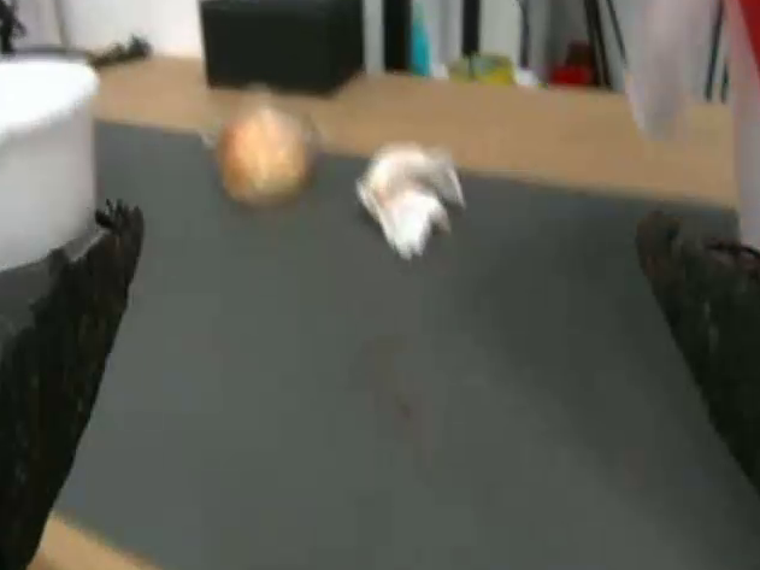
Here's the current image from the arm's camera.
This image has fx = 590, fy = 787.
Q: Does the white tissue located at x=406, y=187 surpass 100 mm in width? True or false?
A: false
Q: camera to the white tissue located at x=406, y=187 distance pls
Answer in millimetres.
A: 481 mm
